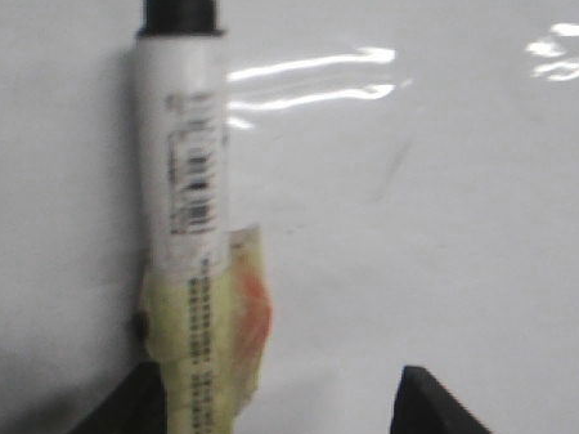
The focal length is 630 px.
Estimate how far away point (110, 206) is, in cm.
13.7
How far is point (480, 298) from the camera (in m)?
0.17
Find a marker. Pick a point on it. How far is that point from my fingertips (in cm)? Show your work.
Where the fingertips would meet: pixel (281, 410), depth ≈ 11.6 cm
Marker: pixel (185, 269), depth ≈ 11.1 cm
Forward = object depth - fingertip depth = 11.1 - 11.6 = -0.5 cm
Right of the fingertips ≈ -1.7 cm
Down from the fingertips ≈ -2.6 cm
Straight-line distance = √(forward² + right² + down²) = √((-0.5)² + (-1.7)² + (-2.6)²) = 3.1 cm
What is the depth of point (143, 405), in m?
0.10
